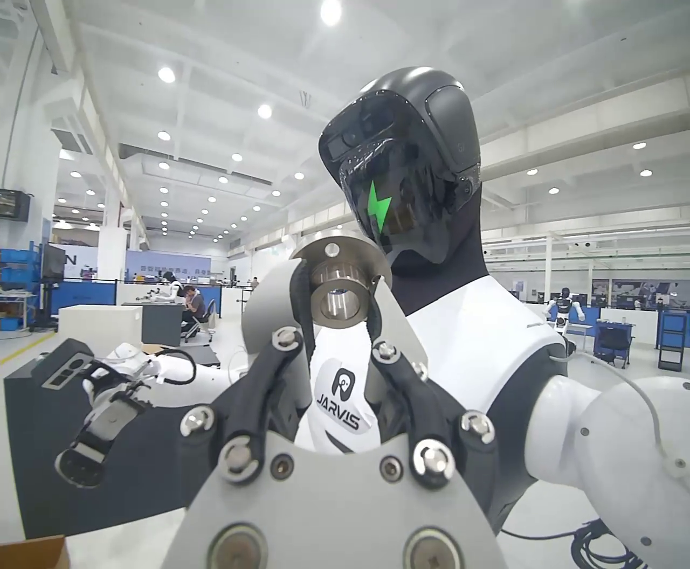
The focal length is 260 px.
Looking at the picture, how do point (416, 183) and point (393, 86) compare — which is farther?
point (416, 183)

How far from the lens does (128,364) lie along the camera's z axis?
435 millimetres

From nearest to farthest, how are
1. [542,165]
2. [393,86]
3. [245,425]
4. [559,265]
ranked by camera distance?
1. [245,425]
2. [393,86]
3. [542,165]
4. [559,265]

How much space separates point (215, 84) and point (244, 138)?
1.357 m

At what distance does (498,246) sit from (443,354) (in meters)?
8.821

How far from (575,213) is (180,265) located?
10462 millimetres

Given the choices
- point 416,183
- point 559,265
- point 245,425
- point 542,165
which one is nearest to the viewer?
point 245,425

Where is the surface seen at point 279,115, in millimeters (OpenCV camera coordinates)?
(-1146, -3477, 5066)

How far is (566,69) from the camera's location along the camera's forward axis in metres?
3.654

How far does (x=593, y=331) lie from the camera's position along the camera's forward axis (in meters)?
6.292

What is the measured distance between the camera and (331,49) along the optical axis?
12.506 feet

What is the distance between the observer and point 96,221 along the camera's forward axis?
6711 millimetres

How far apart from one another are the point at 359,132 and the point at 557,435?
334mm

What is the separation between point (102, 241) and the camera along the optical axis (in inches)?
236.30

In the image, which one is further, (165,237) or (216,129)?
(165,237)

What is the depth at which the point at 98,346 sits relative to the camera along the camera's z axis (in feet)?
3.119

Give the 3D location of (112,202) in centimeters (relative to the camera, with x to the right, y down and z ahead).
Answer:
(-580.1, -222.0, 637.1)

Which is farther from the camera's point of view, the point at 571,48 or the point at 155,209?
the point at 155,209

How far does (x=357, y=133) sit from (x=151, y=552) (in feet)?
2.746

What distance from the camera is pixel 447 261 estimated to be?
0.319 meters

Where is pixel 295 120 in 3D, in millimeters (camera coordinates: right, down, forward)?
(-851, -3438, 5204)

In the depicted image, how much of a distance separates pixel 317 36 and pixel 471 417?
17.032 feet

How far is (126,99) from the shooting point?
185.02 inches
